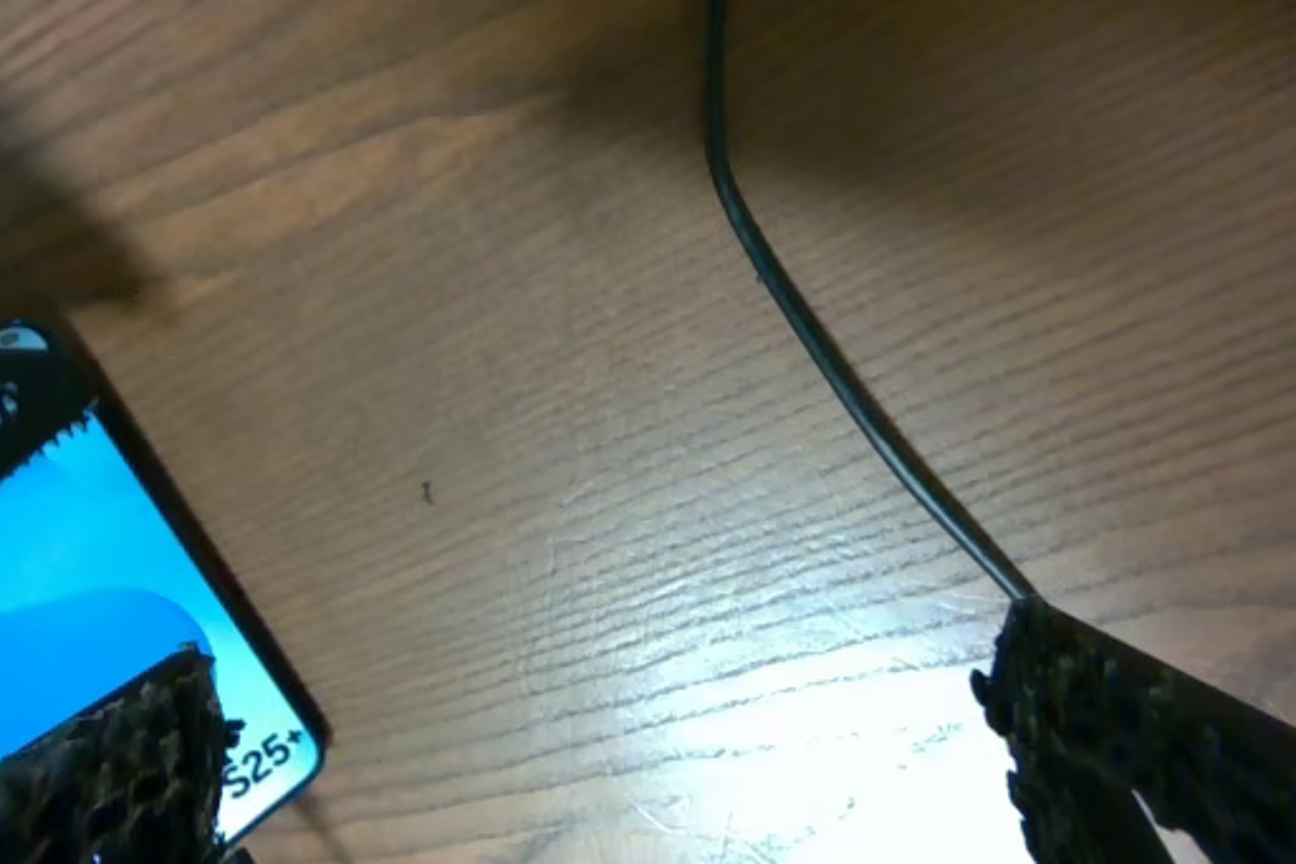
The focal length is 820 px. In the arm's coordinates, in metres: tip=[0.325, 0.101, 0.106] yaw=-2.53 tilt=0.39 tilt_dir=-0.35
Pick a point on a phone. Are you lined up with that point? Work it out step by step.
Phone: pixel (69, 582)
Going straight down, the gripper lands at: (684, 495)
Offset right in the image ≈ -0.178 m
Offset up in the image ≈ -0.035 m
Image right, in the arm's axes = (cos(yaw), sin(yaw)) = (cos(-2.53), sin(-2.53)) = (-0.819, -0.574)
Image up, in the arm's axes = (-sin(yaw), cos(yaw)) = (0.574, -0.819)
Move = offset right · image right + offset up · image up = -0.178 · (-0.819, -0.574) + (-0.035) · (0.574, -0.819) = (0.126, 0.131) m
Goal = tip + move = (0.325, 0.101) + (0.126, 0.131) = (0.451, 0.232) m
Distance to move = √(0.126² + 0.131²) = 0.182 m
Lined up (within 0.02 m)? 0.182 ≥ 0.02, so no
